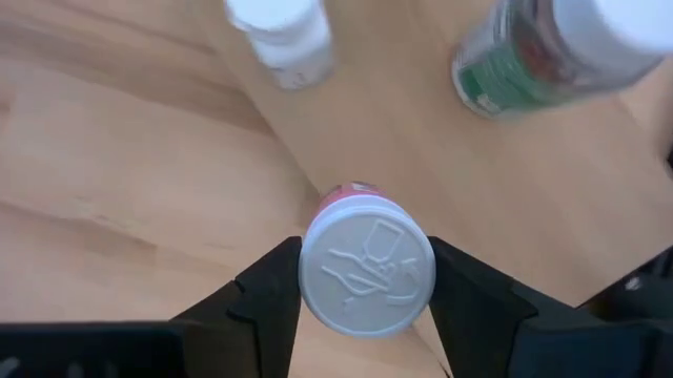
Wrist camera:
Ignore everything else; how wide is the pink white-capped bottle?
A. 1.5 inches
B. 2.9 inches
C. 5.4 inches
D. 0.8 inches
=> A. 1.5 inches
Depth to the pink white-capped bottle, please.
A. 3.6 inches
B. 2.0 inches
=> A. 3.6 inches
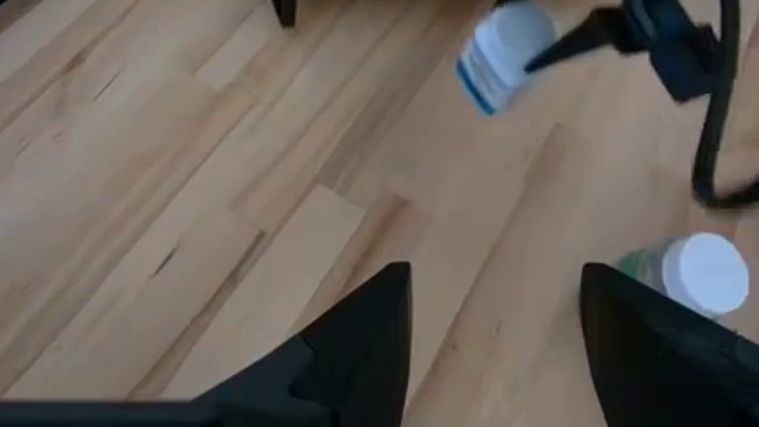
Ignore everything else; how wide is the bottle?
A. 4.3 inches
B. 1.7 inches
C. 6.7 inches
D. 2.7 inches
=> B. 1.7 inches
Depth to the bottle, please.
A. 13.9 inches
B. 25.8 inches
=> A. 13.9 inches
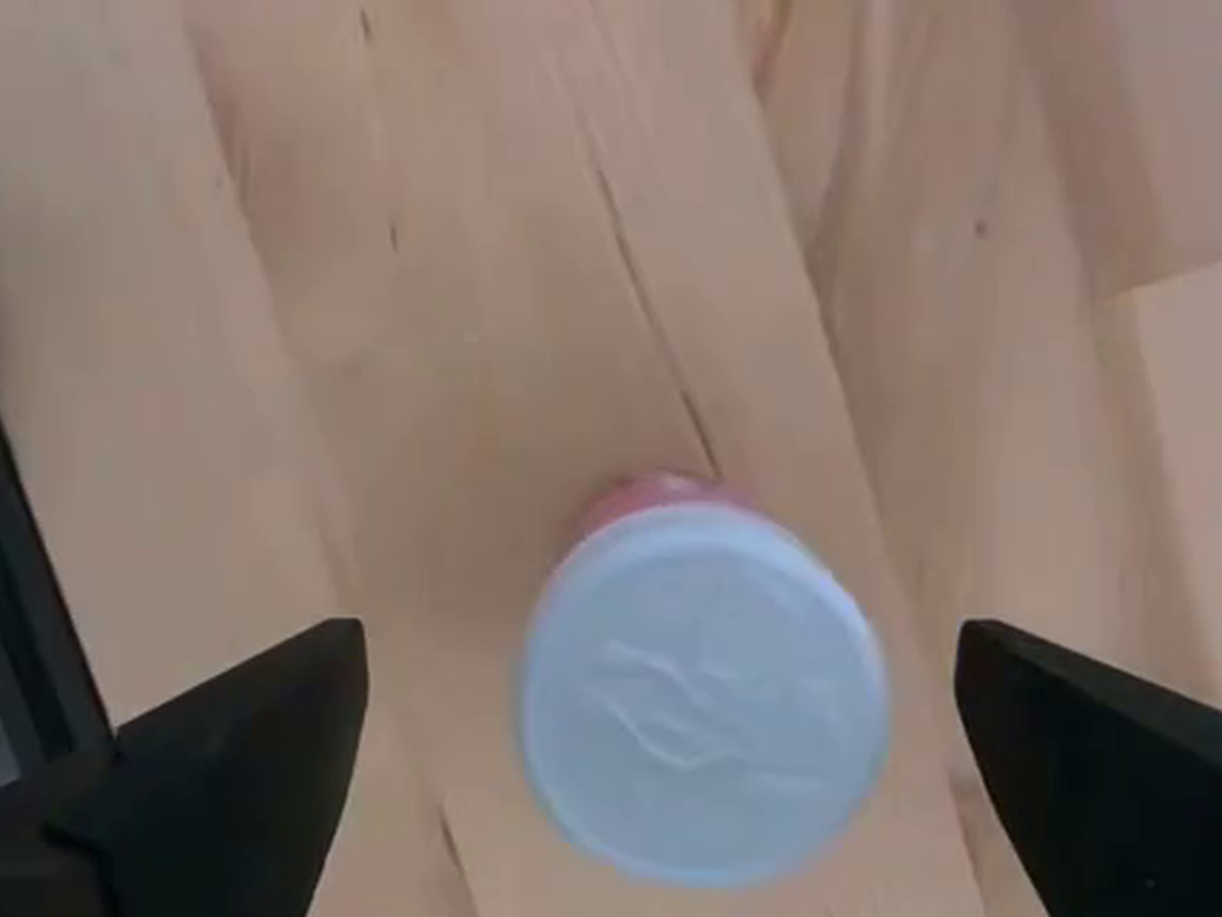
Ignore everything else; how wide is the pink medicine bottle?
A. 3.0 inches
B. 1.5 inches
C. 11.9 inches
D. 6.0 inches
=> B. 1.5 inches
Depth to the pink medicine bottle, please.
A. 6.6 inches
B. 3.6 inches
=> B. 3.6 inches
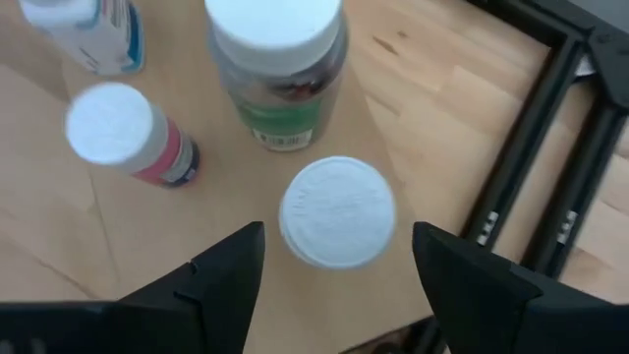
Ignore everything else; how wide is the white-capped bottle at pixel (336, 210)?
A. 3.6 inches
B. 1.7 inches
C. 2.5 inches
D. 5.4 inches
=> B. 1.7 inches
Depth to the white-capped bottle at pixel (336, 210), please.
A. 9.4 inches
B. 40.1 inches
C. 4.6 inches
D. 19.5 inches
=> C. 4.6 inches
